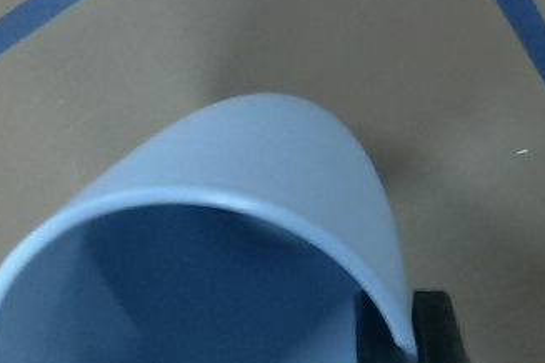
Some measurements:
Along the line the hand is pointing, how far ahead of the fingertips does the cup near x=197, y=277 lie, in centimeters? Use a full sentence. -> In the pointing direction, the distance still to close between the jaws and the cup near x=197, y=277 is 5.8 cm.
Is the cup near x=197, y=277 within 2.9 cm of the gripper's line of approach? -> No.
